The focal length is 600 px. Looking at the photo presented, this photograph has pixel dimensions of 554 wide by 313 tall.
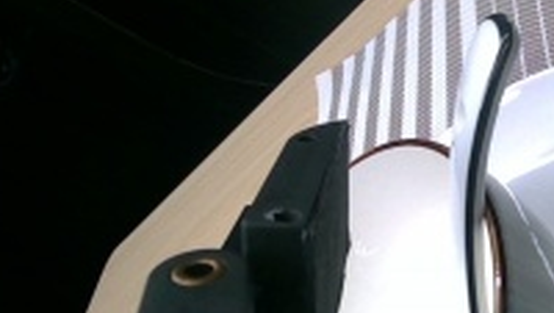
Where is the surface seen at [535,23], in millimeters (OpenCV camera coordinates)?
(111, -57, 242)

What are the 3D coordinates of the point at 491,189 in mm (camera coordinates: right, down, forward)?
(45, 7, 122)

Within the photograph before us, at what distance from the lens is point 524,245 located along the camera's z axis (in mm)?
105

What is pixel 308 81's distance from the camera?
0.467m

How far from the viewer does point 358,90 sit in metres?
0.376

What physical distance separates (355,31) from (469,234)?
1.073 ft

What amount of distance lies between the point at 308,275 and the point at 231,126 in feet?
5.204

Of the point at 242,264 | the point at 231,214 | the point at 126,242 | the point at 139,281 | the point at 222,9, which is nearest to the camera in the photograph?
the point at 242,264

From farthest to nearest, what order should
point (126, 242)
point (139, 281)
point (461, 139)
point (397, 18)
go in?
point (126, 242) → point (139, 281) → point (397, 18) → point (461, 139)

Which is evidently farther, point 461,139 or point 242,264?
point 461,139

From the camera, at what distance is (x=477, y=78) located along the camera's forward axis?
109mm

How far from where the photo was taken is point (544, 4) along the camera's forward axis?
0.794 feet

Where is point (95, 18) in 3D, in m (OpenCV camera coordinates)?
(-0.416, -0.328, 1.510)

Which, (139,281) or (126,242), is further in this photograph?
(126,242)

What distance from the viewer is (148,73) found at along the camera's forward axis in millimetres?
1578

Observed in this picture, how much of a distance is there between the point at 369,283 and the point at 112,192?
1.405 meters

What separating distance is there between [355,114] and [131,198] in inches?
49.44

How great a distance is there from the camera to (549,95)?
19.6cm

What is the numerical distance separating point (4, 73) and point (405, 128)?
1.367m

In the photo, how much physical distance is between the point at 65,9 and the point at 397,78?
1308mm

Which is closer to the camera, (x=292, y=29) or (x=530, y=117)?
(x=530, y=117)

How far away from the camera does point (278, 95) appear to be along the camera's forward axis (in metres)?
0.516

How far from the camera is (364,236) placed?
0.608 ft
